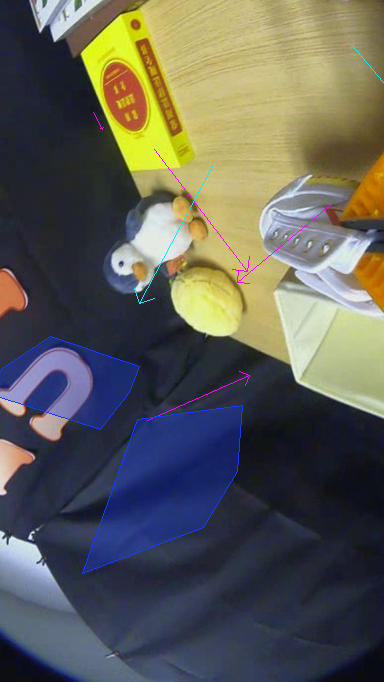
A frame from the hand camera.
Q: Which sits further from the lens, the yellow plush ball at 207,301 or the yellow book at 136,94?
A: The yellow plush ball.
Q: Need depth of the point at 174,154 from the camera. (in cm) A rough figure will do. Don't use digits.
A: Forty-four centimetres.
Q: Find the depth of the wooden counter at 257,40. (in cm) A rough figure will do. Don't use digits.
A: Twenty-three centimetres.
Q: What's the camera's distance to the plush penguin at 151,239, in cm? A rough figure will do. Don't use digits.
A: Fifty-eight centimetres.
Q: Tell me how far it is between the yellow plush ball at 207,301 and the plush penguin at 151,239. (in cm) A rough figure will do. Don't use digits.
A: Eighteen centimetres.
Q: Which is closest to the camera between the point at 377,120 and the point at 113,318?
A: The point at 377,120.
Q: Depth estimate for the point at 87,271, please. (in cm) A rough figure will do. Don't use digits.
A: Seventy-nine centimetres.
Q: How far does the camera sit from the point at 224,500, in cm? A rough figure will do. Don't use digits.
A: One hundred three centimetres.
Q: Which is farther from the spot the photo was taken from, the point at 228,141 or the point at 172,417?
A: The point at 172,417.
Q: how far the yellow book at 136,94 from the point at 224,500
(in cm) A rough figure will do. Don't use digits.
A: One hundred sixteen centimetres.
